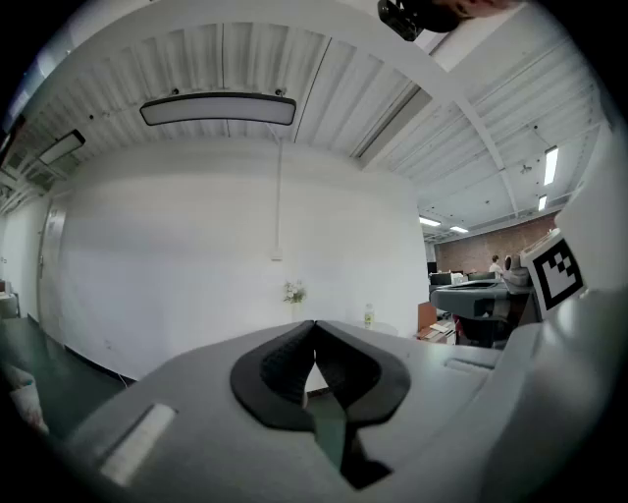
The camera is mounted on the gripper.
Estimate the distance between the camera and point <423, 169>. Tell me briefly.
Close to 1.74 m.
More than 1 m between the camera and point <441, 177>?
Yes.
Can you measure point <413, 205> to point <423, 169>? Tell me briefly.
About 0.62 m apart.
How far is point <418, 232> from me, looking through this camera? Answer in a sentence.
Its depth is about 1.75 m.
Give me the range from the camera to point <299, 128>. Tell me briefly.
1.23 m from the camera.
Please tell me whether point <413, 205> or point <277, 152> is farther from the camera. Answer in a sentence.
I'd go with point <413, 205>.
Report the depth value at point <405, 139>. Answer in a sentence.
It's roughly 1.28 m from the lens.
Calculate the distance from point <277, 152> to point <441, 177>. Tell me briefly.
Around 2.50 m, point to point.
